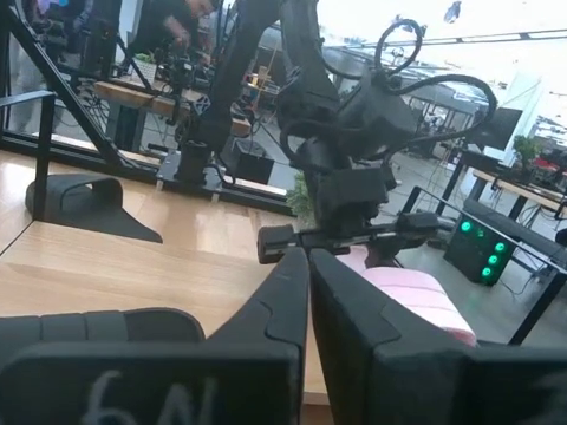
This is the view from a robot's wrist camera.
what's the gap in depth from point (302,283) to point (1,221) 36.9 centimetres.
Give the depth of point (286,133) relative to the camera. 46.0 centimetres.
Depth to point (454,265), please. 340.2 centimetres.
I'd like the distance from the camera to point (141,162). 76.1 centimetres.
